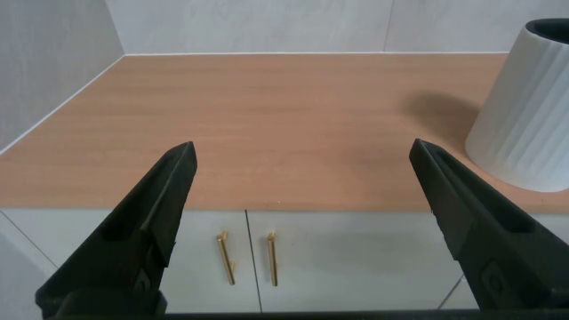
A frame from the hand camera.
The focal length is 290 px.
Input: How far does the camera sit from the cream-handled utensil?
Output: This photo doesn't show any cream-handled utensil.
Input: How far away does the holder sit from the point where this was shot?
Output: About 14.8in.
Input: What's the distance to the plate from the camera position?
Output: I don't see any plate in this image.
